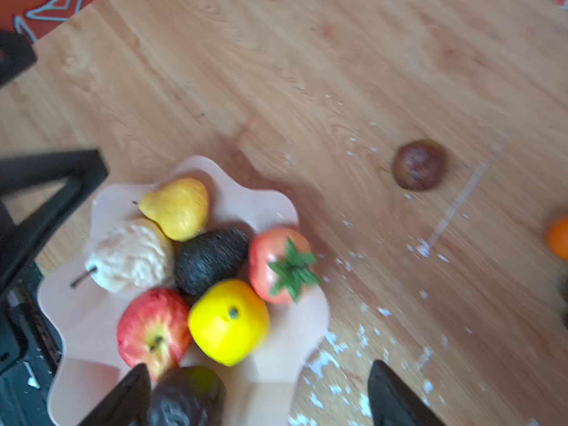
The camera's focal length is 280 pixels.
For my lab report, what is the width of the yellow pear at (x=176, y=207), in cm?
5.4cm
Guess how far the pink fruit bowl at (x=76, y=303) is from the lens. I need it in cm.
26.8cm
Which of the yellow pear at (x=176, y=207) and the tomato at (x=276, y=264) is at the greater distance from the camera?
the yellow pear
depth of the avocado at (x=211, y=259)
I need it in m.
0.254m
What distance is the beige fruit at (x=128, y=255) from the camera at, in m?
0.231m
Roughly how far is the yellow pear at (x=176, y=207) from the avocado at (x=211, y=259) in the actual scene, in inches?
2.1in
